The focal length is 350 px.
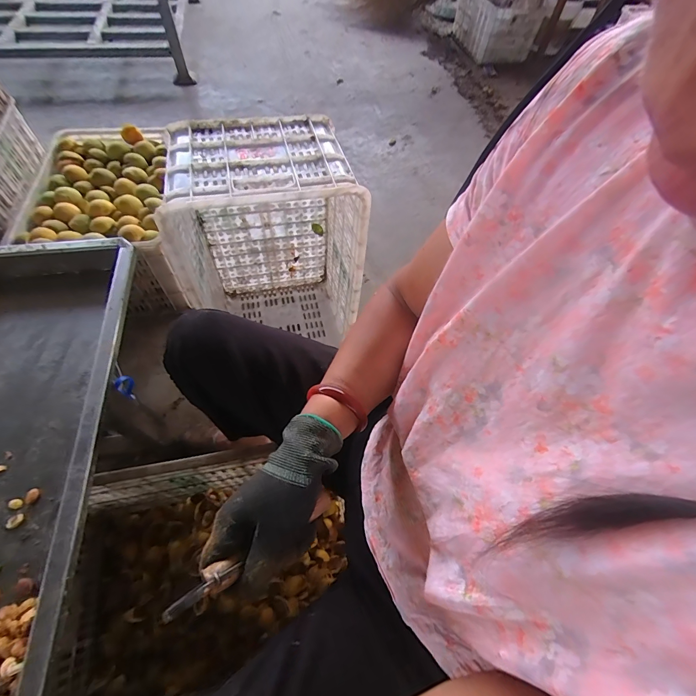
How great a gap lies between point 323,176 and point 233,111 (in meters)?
1.357

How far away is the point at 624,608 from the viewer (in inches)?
6.32

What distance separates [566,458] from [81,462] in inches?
19.19

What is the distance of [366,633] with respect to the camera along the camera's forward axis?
15.19 inches

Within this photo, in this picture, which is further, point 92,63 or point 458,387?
point 92,63

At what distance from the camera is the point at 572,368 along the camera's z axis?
19.4 centimetres

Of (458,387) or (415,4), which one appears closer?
(458,387)

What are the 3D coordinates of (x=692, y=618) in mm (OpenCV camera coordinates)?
(134, 106, 137)

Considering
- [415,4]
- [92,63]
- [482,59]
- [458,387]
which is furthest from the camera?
[415,4]

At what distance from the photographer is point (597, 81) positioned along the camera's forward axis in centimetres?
19.3

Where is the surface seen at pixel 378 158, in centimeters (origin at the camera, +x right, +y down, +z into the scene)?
(12.9, -80.4, 149.0)

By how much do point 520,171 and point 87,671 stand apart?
0.962m

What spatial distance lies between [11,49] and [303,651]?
102.16 inches

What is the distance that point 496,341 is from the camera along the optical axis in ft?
0.813

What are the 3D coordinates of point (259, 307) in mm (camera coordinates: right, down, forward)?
(-268, -122, 1059)

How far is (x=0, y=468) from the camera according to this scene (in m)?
0.441

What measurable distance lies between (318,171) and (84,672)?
0.964 meters

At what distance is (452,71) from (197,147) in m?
1.738

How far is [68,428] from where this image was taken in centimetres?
47.1

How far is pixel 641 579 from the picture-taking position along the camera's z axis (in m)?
0.151

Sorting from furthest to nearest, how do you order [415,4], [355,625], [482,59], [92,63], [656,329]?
[415,4]
[482,59]
[92,63]
[355,625]
[656,329]

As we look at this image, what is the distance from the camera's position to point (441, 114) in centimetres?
165.4

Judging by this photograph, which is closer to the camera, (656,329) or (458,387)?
(656,329)
